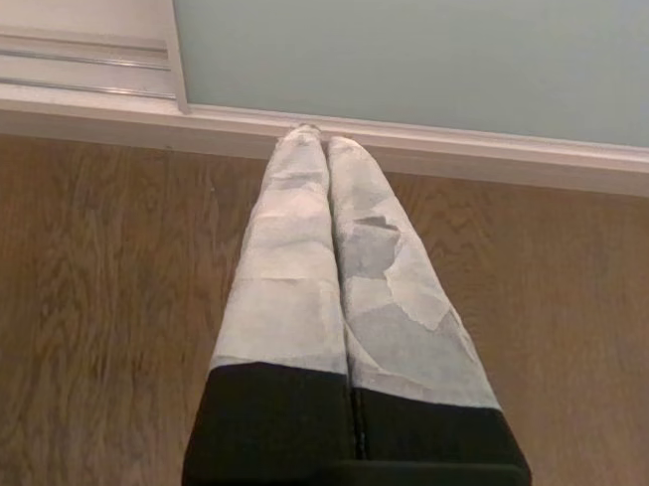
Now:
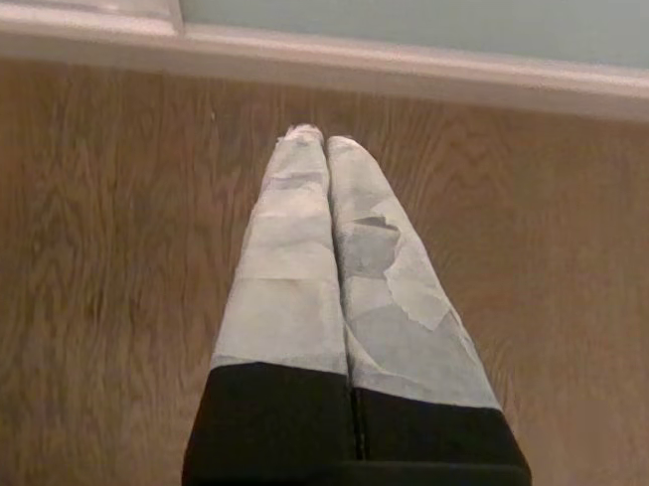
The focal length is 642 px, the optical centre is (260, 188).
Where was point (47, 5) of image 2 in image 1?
[64, 89]
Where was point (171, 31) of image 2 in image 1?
[177, 111]
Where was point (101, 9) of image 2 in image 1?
[113, 92]
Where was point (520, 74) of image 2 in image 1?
[493, 148]
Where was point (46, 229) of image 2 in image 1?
[54, 293]
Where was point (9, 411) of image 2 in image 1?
[11, 471]
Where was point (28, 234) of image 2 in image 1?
[37, 297]
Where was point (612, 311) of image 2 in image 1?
[594, 371]
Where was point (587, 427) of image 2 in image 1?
out of view
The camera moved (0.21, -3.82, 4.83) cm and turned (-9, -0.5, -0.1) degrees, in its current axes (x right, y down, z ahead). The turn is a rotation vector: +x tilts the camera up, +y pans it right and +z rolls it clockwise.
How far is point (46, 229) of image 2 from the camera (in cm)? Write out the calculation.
Same point in image 1: (54, 293)
Lens distortion: small
With the camera's turn undone = (54, 293) rotated by (9, 0.5, 0.1) degrees = (63, 191)
Disparity in y = 191 - 229 = -38 px
Pixels from centre = 191 - 188 = 3 px
Depth = (focal length * move down - pixels from centre * move ahead) / disparity = (642 * (-3.82) - 3 * 4.83) / (-38) = (-2452.44 - 14.49) / (-38) = -2466.93 / (-38) = 64.9 cm
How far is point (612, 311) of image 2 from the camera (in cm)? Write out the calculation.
Same point in image 1: (594, 371)
Lens distortion: small
With the camera's turn undone = (594, 371) rotated by (9, 0.5, 0.1) degrees = (590, 267)
Disparity in y = 267 - 311 = -44 px
Pixels from centre = 267 - 188 = 79 px
Depth = (focal length * move down - pixels from centre * move ahead) / disparity = (642 * (-3.82) - 79 * 4.83) / (-44) = (-2452.44 - 381.57) / (-44) = -2834.01 / (-44) = 64.4 cm
